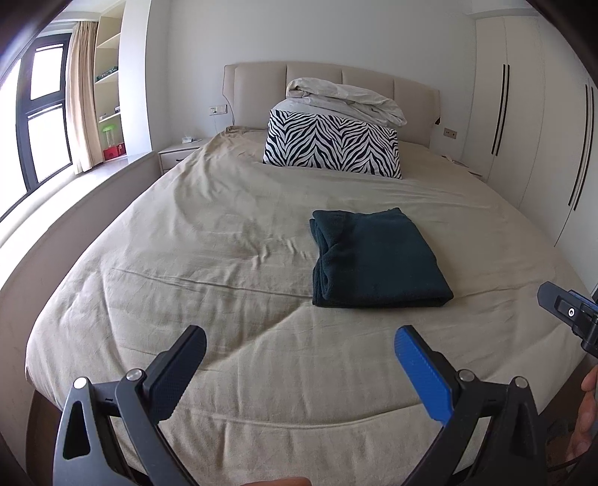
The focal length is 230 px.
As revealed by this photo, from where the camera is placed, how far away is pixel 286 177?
755 mm

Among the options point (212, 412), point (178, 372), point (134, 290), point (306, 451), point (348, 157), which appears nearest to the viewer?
point (178, 372)

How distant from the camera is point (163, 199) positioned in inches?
23.49

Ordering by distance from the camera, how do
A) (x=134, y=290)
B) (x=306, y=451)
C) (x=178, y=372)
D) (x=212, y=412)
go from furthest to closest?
1. (x=134, y=290)
2. (x=212, y=412)
3. (x=306, y=451)
4. (x=178, y=372)

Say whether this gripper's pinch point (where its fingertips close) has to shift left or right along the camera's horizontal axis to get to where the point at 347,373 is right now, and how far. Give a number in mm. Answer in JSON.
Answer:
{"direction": "right", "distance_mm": 61}

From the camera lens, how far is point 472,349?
275mm

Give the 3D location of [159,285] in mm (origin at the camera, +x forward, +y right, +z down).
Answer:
(338, -239, 45)

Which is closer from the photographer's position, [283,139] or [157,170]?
[283,139]

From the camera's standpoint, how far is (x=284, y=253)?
0.440 metres

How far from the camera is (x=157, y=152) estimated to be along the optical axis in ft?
5.168

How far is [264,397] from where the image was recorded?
22.9 centimetres

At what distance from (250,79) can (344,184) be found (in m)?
1.493

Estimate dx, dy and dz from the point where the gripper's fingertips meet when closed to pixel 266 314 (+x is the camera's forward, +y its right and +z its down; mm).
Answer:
(197, -47, 46)

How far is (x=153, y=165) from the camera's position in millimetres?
1556

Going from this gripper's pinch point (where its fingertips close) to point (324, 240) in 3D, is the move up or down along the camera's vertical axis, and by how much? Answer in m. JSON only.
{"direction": "up", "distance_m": 0.068}

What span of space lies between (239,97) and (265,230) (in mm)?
1696

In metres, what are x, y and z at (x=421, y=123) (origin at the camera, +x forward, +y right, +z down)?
(1.629, 1.137, -1.253)

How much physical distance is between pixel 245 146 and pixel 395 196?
890 millimetres

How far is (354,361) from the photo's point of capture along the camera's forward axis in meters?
0.274

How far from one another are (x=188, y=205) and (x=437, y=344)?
0.650 metres

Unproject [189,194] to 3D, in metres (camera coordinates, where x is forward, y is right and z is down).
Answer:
(0.628, -0.336, -0.197)

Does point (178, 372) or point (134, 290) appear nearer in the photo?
point (178, 372)

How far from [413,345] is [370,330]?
24.0 cm

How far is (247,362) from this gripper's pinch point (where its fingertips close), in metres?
0.177

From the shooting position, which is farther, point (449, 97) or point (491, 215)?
point (449, 97)

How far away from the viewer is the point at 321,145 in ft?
2.858

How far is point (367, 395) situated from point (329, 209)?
45.8 cm
